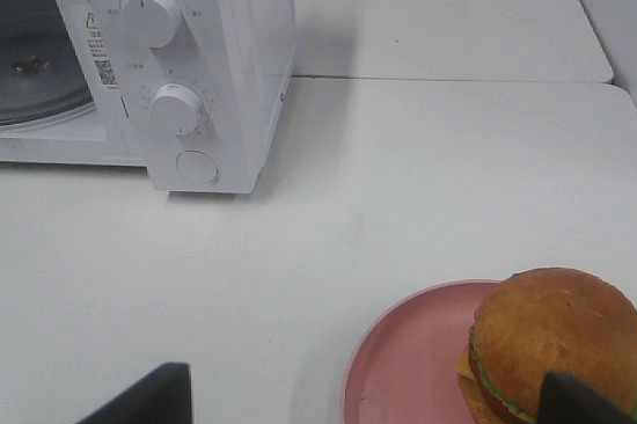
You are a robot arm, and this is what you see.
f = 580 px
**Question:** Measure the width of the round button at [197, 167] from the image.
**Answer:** Roughly 3.5 cm.

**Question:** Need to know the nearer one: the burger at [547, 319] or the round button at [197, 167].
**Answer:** I'd say the burger.

